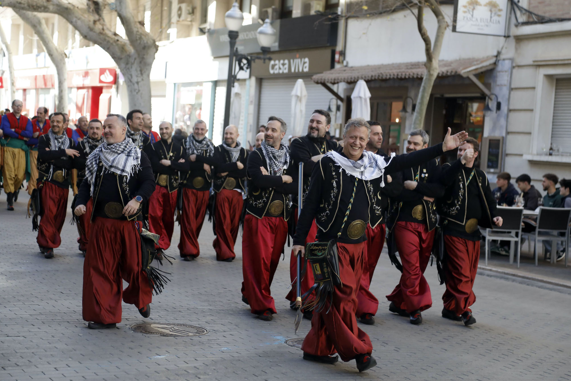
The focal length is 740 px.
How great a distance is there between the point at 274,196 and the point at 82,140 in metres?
3.88

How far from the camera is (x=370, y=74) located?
18954 millimetres

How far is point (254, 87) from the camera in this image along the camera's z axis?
86.0 feet

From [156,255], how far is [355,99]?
36.6 feet

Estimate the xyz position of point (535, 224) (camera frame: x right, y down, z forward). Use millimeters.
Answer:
(4135, 570, 12182)

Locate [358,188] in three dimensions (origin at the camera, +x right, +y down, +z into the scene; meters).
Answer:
(0.57, -0.01, 5.71)

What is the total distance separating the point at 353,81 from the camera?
19.7 meters

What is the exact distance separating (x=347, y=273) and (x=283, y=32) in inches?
775

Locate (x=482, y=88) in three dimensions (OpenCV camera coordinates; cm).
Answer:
(453, -235, 1695)

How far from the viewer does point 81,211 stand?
254 inches

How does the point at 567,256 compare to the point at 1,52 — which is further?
the point at 1,52

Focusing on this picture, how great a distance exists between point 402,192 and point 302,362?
2.52m

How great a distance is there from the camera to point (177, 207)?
1119 centimetres

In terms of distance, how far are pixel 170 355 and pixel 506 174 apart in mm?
9192

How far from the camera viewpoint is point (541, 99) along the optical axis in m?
16.1

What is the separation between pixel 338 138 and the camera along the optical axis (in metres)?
16.5

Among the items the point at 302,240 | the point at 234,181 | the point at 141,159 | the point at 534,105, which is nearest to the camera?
the point at 302,240

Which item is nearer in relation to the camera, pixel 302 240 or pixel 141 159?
pixel 302 240

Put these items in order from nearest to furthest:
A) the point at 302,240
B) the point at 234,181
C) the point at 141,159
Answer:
the point at 302,240 < the point at 141,159 < the point at 234,181

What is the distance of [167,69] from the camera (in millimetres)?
31980

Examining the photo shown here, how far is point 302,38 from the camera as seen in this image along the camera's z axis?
2338 centimetres

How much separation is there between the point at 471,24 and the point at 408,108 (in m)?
3.94

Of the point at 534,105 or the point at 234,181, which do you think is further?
the point at 534,105
